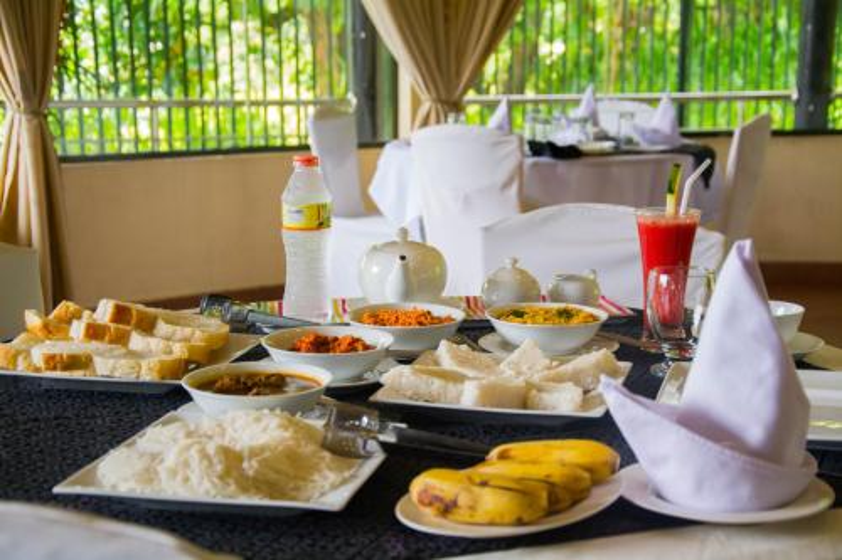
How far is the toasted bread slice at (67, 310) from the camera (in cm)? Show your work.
Endpoints: (57, 304), (80, 318)
Real span ≈ 4.1 cm
Span in the image = √((80 - 57)² + (318 - 304)²) = 27 px
Focal length ≈ 1080 px
Distance = focal length · real span / span in the image = 1080 · 4.1 / 27 = 164.0 cm
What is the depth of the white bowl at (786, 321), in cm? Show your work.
Endpoints: (786, 301), (786, 343)
Real span ≈ 6.0 cm
Span in the image = 343 - 301 = 42 px
Distance = focal length · real span / span in the image = 1080 · 6.0 / 42 = 154.3 cm
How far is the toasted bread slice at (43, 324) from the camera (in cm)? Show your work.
Endpoints: (24, 320), (68, 332)
Real span ≈ 6.8 cm
Span in the image = √((68 - 24)² + (332 - 320)²) = 46 px
Distance = focal length · real span / span in the image = 1080 · 6.8 / 46 = 159.7 cm
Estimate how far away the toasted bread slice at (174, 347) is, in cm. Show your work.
Endpoints: (128, 340), (210, 355)
Real span ≈ 11.5 cm
Span in the image = √((210 - 128)² + (355 - 340)²) = 83 px
Distance = focal length · real span / span in the image = 1080 · 11.5 / 83 = 149.6 cm
